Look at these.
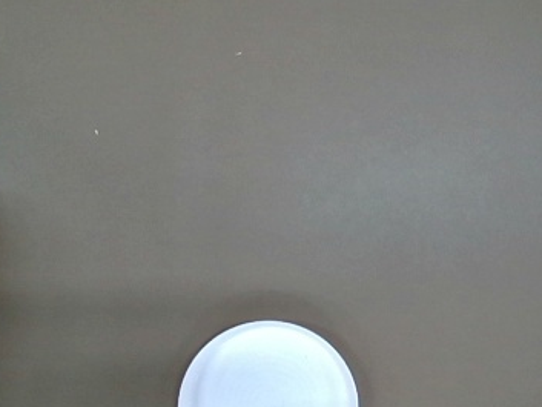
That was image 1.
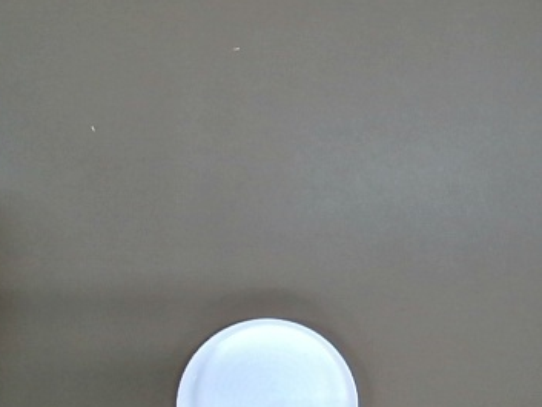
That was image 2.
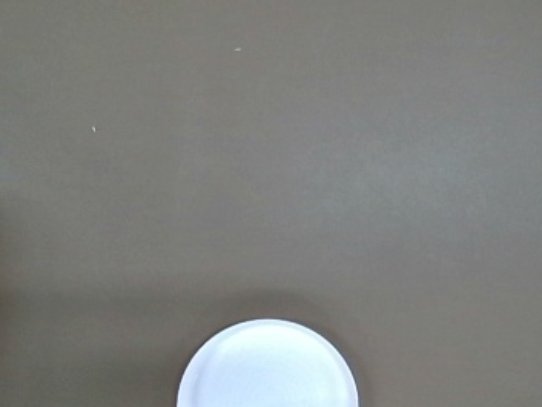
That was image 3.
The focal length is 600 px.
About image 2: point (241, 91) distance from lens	24.5 inches
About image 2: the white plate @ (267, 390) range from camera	23.9 inches
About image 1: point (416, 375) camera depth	23.8 inches
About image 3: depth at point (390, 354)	23.8 inches
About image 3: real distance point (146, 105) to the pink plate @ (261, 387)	12.3 inches
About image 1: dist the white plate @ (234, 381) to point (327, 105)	11.9 inches
